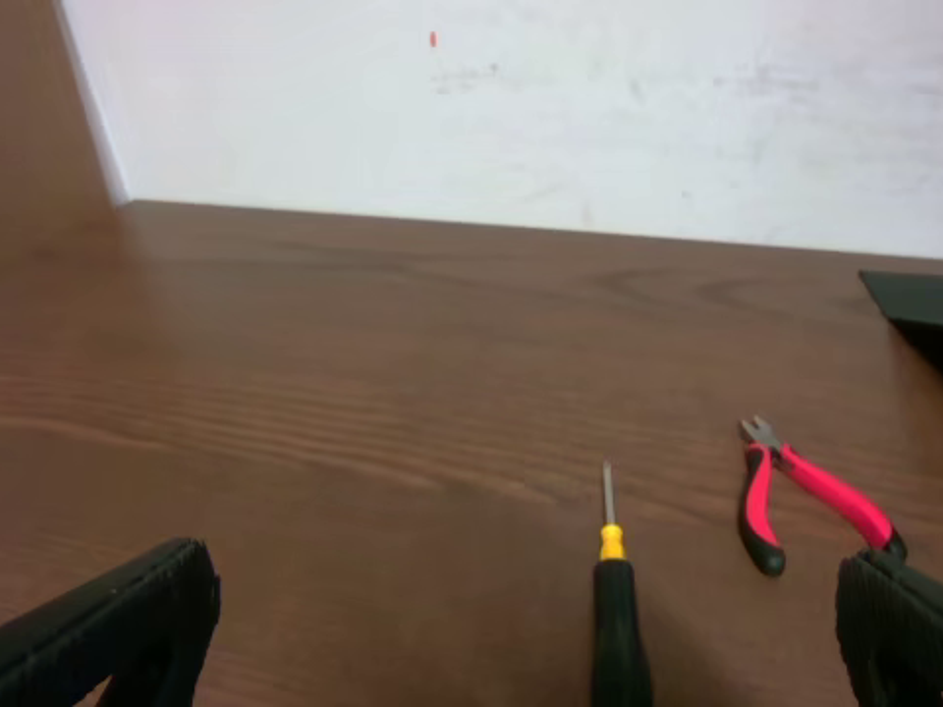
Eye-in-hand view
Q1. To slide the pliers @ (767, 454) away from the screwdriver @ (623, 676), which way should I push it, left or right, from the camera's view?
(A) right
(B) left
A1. A

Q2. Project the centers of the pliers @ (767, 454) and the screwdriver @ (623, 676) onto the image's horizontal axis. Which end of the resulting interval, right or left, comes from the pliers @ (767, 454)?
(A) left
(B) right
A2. B

